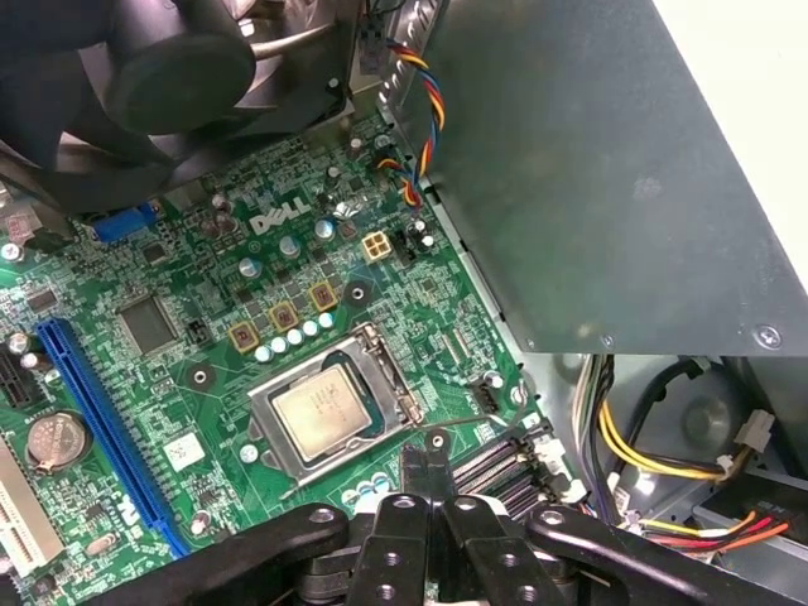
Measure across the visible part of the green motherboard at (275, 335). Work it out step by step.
Real size ≈ 15.9 cm
Opposite edges: (120, 415), (452, 246)
Apparent size = √((452 - 120)² + (415 - 246)²) = 373 px
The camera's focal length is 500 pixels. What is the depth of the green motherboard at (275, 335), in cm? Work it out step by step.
Distance from the camera = focal length × real size / apparent size = 500 × 15.9 / 373 = 21.3 cm
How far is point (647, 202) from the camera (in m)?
0.123
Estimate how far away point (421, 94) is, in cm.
20.5
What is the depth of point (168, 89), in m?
0.116
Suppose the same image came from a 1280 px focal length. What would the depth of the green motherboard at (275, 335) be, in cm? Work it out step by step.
Distance from the camera = focal length × real size / apparent size = 1280 × 15.9 / 373 = 54.6 cm
